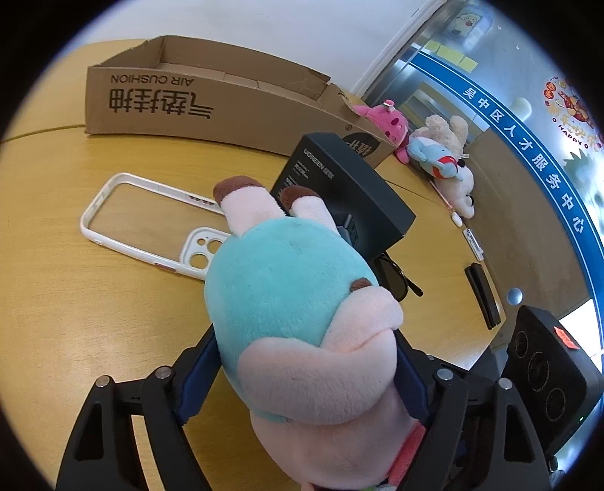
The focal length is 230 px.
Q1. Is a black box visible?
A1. Yes.

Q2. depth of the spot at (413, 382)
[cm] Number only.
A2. 7.2

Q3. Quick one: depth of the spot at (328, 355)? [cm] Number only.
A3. 7.5

